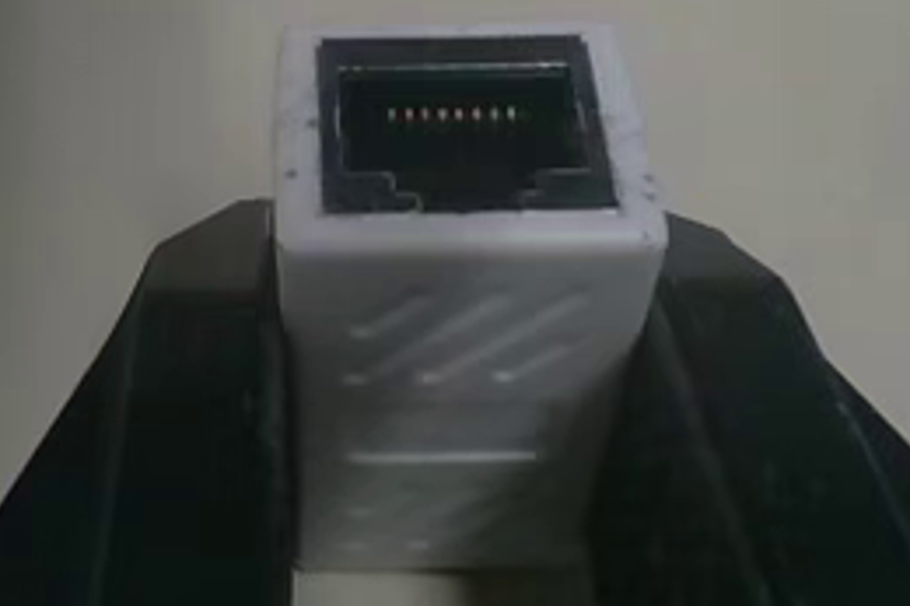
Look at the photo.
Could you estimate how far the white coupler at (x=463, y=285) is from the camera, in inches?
approximately 2.9 inches
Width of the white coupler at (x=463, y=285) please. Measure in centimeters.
approximately 2.0 centimeters
